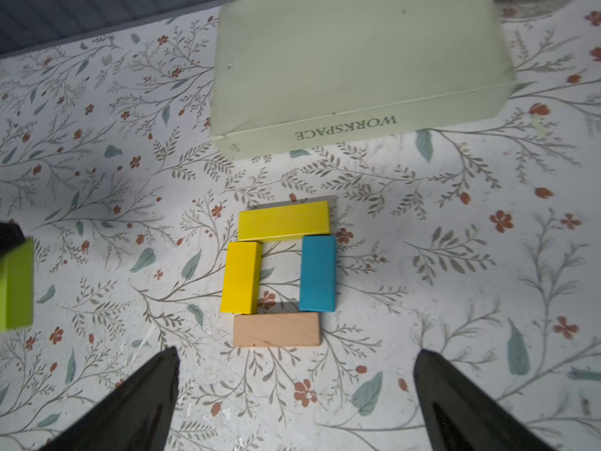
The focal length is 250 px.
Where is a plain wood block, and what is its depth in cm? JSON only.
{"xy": [267, 329], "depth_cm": 21.4}
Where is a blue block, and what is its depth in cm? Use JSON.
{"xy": [317, 299], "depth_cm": 21.2}
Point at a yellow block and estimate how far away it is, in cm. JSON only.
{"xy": [292, 221], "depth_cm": 23.8}
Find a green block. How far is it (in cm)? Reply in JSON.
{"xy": [11, 270], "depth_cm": 16.5}
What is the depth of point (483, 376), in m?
0.18
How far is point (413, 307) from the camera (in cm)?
20.6
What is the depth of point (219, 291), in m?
0.25
